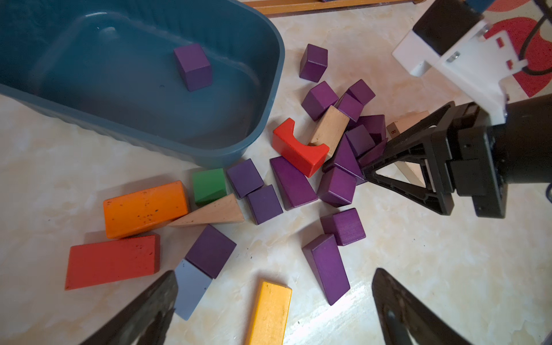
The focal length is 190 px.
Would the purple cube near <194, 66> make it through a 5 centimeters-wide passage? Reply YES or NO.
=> YES
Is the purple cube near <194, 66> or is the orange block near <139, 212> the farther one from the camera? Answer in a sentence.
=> In this photo, of the purple cube near <194, 66> and the orange block near <139, 212>, the more distant one is the purple cube.
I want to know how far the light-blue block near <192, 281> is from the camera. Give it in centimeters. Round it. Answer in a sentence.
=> Along the camera's viewing axis, the light-blue block near <192, 281> is 15 centimeters out.
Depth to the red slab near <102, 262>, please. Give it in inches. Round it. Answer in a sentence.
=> The distance from the camera to the red slab near <102, 262> is 6 inches.
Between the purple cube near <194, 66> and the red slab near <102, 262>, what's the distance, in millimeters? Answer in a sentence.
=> The 3D distance between the purple cube near <194, 66> and the red slab near <102, 262> comes to 185 millimeters.
